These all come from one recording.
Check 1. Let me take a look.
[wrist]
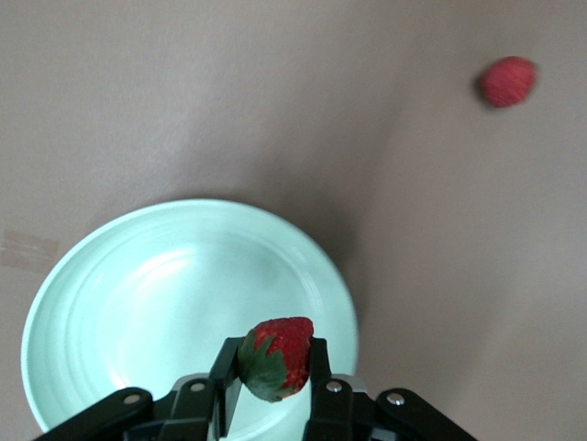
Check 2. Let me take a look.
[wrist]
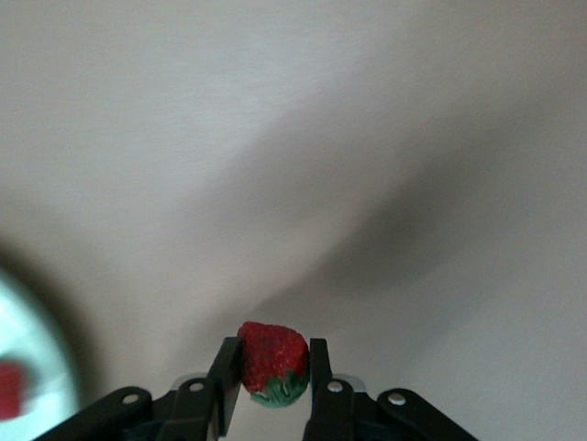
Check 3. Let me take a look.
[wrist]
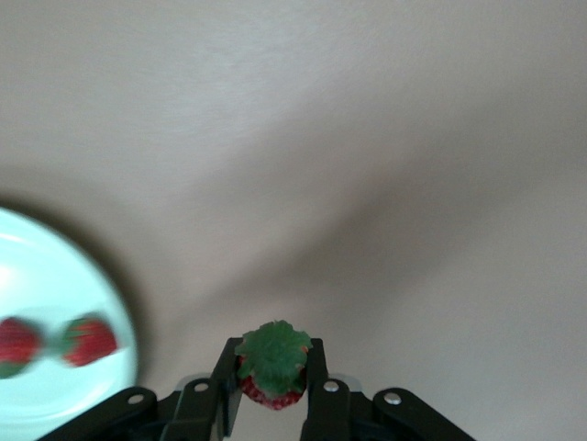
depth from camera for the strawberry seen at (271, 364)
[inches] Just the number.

5.3

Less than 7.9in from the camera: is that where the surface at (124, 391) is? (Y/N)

Y.

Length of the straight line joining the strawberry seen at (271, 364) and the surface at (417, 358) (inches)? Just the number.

6.6

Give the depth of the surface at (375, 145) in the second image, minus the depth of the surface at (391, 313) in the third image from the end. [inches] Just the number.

-3.4

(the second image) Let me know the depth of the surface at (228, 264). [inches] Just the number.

7.5

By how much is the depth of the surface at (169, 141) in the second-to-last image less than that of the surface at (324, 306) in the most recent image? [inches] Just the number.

2.8

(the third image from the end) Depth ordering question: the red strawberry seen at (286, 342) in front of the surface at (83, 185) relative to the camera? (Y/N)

Y.

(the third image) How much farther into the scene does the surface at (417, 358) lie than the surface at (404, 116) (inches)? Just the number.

1.9

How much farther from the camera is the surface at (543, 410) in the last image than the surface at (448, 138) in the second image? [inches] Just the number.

4.0

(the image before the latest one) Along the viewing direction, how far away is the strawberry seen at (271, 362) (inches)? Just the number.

5.4

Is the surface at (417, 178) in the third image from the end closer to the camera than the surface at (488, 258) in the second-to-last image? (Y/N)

N.

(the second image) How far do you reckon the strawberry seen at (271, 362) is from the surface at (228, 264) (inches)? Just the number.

2.7

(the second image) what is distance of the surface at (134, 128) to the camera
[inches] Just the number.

6.9

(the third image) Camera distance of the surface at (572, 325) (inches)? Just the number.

10.1

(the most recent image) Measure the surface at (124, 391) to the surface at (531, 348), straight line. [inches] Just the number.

10.9

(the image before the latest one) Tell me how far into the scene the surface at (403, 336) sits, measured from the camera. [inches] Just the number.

7.9

